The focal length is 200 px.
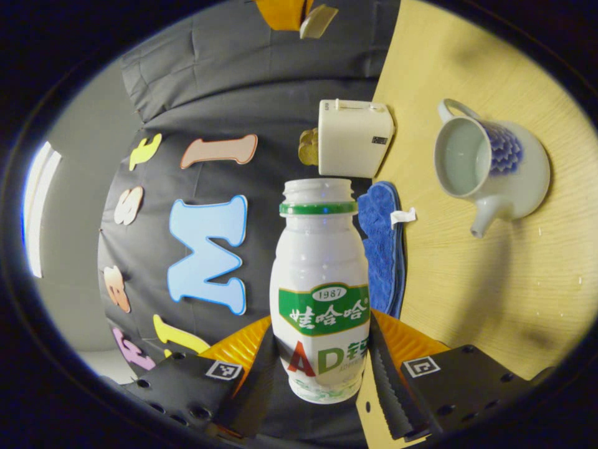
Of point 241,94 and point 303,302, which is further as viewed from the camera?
point 241,94

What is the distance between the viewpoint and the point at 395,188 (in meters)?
0.368

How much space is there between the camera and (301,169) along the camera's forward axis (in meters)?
0.582

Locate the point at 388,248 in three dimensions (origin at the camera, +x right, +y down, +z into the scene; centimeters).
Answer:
(15.2, 4.7, 31.5)

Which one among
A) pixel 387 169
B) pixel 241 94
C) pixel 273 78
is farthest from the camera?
pixel 241 94

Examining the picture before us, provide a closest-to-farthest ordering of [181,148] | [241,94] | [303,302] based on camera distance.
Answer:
[303,302] → [241,94] → [181,148]

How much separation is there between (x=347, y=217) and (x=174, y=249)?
2.240 ft

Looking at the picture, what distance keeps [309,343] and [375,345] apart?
0.039 m

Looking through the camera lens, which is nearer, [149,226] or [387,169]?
[387,169]

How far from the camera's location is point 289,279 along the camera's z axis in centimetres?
9.0

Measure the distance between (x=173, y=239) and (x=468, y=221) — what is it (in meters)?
0.765

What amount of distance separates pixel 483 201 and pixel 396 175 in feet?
1.024

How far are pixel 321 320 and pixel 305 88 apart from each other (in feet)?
2.558

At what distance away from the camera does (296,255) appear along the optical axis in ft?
0.301

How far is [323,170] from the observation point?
1.642 feet

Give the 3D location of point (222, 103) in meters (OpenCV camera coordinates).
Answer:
(-0.344, -0.584, 0.659)

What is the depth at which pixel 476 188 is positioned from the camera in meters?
0.073

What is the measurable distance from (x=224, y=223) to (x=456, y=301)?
1.936ft

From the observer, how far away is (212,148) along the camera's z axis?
2.177 feet

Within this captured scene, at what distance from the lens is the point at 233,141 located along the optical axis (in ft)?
2.144

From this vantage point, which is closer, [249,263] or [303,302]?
[303,302]

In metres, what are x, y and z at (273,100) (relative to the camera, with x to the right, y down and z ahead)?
(-0.116, -0.545, 0.633)

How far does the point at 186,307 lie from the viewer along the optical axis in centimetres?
53.8
